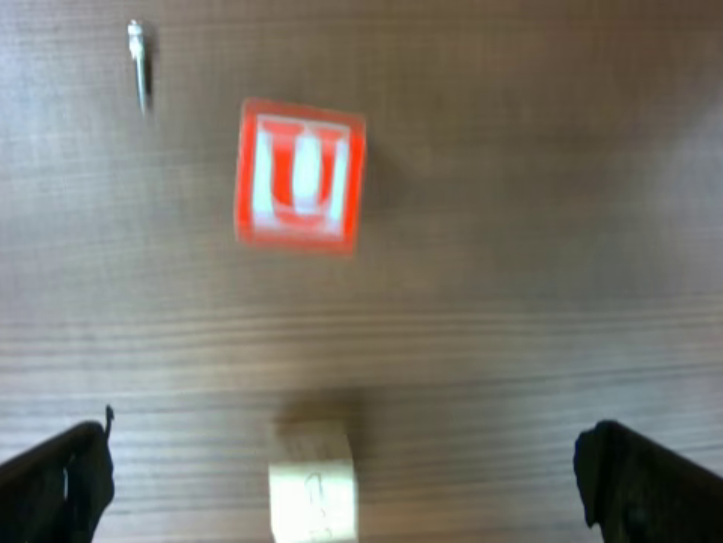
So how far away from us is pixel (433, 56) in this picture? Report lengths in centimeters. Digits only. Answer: 17
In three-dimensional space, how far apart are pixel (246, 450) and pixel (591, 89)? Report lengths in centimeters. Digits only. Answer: 19
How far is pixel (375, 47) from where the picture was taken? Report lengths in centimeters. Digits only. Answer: 17
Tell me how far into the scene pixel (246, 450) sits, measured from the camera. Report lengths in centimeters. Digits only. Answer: 20
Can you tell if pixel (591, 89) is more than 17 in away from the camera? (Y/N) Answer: N
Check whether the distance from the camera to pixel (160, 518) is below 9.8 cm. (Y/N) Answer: N
